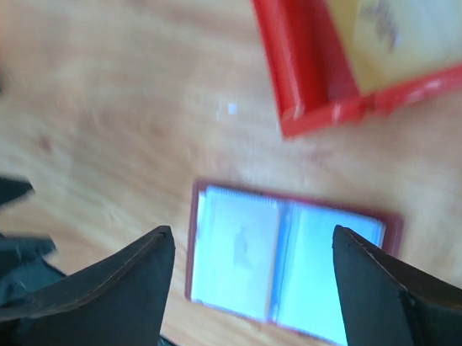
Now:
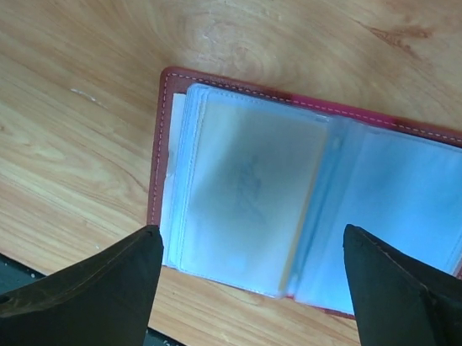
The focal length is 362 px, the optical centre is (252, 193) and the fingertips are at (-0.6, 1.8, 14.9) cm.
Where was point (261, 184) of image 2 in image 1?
[247, 244]
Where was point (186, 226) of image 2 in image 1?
[207, 271]
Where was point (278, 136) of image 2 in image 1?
[255, 214]
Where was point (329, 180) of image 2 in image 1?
[286, 240]
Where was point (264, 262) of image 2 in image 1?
[254, 295]
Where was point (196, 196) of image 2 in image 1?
[212, 252]
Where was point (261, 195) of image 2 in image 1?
[248, 251]
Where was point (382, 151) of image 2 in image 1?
[313, 220]
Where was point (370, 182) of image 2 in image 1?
[308, 241]
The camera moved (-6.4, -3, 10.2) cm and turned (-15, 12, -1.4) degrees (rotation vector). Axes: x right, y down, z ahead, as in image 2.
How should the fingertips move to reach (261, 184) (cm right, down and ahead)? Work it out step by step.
Same point in image 1: (247, 244)
Lens distortion: small
Corrected for the turn = (247, 244) rotated by (15, -12, 1.4) degrees = (169, 147)
Disparity in x = 169 - 261 = -92 px
Pixels from centre = 169 - 252 = -83 px
Depth = (focal length * move right - pixels from centre * move ahead) / disparity = (362 * (-6.4) - (-83) * 10.2) / (-92) = (-2316.8 - (-846.6)) / (-92) = -1470.2 / (-92) = 16.0 cm
Right of the camera = (x - centre x) * depth / focal length = (261 - 252) * 16.0 / 362 = 0.4 cm
Down from the camera = (y - centre y) * depth / focal length = (184 - 193) * 16.0 / 362 = -0.4 cm
Offset = (right, down, depth) - fingertips = (0.4, -0.4, 16.0) - (-0.6, 1.8, 14.9) = (1.0, -2.2, 1.1) cm
Between the fingers? no
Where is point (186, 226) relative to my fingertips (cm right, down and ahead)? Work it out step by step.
Same point in image 1: (207, 271)
Lens distortion: small
Corrected for the turn = (207, 271) rotated by (15, -12, 1.4) degrees = (127, 174)
Disparity in x = 127 - 186 = -59 px
Pixels from centre = 127 - 252 = -125 px
Depth = (focal length * move right - pixels from centre * move ahead) / disparity = (362 * (-6.4) - (-125) * 10.2) / (-59) = (-2316.8 - (-1275)) / (-59) = -1041.8 / (-59) = 17.7 cm
Right of the camera = (x - centre x) * depth / focal length = (186 - 252) * 17.7 / 362 = -3.2 cm
Down from the camera = (y - centre y) * depth / focal length = (226 - 193) * 17.7 / 362 = 1.6 cm
Offset = (right, down, depth) - fingertips = (-3.2, 1.6, 17.7) - (-0.6, 1.8, 14.9) = (-2.6, -0.2, 2.8) cm
Between the fingers? no
